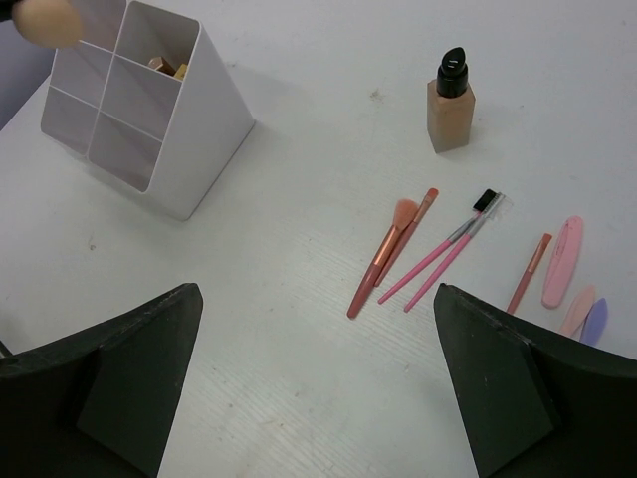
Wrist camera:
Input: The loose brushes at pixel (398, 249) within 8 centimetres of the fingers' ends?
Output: no
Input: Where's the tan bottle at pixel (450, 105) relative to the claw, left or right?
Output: right
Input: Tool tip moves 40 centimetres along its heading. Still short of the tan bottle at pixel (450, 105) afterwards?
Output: no
